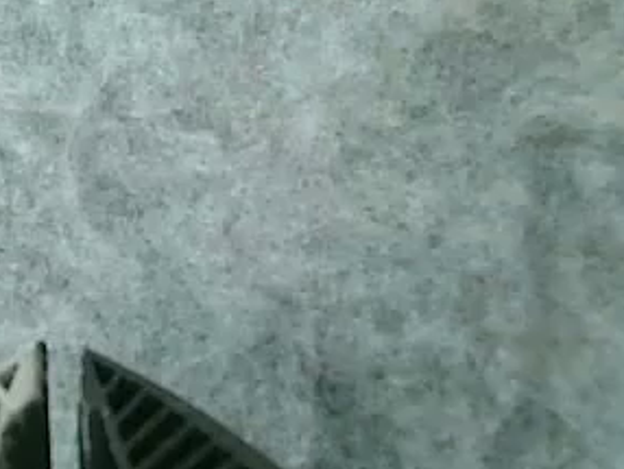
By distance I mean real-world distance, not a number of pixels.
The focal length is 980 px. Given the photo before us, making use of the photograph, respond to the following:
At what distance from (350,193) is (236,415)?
0.136 ft

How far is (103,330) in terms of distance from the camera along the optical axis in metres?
0.16

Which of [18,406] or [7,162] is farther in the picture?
[7,162]

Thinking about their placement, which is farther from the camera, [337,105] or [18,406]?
[337,105]

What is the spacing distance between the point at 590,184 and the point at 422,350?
0.131 feet

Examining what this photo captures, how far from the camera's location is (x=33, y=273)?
0.16 metres

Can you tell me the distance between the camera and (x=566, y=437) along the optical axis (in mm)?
157

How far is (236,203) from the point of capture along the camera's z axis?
16.4 centimetres

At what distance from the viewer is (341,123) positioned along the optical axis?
0.17 meters

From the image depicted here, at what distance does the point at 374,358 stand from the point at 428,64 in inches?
2.07

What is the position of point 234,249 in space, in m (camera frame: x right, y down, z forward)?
(-0.013, 0.003, 0.162)

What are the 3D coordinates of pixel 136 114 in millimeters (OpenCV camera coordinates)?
(-30, -21, 168)

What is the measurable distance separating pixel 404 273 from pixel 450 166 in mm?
20

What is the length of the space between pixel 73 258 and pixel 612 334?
86 mm

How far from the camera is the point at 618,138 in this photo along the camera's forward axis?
0.569ft

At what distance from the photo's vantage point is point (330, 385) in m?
0.16

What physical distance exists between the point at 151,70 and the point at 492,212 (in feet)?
0.20

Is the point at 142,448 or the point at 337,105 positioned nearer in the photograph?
the point at 142,448

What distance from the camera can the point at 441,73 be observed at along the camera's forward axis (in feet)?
0.57

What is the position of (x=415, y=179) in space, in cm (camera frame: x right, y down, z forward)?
(1.7, -0.9, 16.8)

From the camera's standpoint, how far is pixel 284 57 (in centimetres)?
17.3
